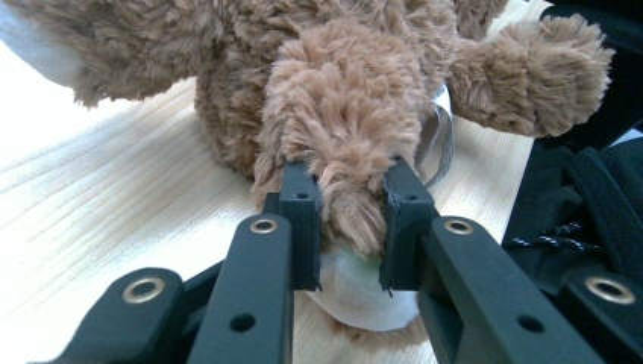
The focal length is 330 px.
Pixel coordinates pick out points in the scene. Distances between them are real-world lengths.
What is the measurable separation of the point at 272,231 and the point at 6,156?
181 mm

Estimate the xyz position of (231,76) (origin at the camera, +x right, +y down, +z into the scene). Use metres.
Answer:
(-0.043, -0.051, 0.158)

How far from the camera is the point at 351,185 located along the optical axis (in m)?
0.094

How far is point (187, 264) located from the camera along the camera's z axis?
0.494 feet

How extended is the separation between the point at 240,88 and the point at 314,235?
100mm

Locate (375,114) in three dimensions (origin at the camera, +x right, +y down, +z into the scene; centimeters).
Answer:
(1.6, -2.1, 10.1)

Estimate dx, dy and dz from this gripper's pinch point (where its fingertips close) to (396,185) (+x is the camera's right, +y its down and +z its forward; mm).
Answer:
(11, -1, -22)

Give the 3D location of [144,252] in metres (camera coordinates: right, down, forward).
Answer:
(-0.081, 0.032, 0.150)

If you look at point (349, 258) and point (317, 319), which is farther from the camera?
point (317, 319)

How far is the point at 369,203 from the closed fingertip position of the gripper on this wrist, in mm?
19

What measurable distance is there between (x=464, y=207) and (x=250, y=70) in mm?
145

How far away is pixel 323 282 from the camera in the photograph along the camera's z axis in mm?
100

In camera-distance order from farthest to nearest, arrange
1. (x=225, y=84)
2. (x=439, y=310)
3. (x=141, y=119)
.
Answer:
(x=141, y=119) > (x=225, y=84) > (x=439, y=310)

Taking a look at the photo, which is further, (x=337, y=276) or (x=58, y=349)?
(x=58, y=349)

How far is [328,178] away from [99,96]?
12.9 cm

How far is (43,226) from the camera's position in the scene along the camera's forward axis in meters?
0.150

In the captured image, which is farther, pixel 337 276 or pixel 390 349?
pixel 390 349

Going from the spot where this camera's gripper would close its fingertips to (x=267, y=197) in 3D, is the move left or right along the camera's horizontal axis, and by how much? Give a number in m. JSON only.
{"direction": "left", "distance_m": 0.026}

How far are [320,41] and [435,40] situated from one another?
60 mm

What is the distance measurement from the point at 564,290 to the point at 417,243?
32 mm

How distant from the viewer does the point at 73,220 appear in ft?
0.506

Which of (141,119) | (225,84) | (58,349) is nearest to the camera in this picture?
(58,349)

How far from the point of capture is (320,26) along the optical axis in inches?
4.91

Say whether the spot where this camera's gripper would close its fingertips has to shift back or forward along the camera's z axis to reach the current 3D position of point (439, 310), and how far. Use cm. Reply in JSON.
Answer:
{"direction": "back", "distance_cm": 3.5}

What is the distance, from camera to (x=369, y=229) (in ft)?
0.297

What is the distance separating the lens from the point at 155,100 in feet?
0.696

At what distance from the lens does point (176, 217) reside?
0.164m
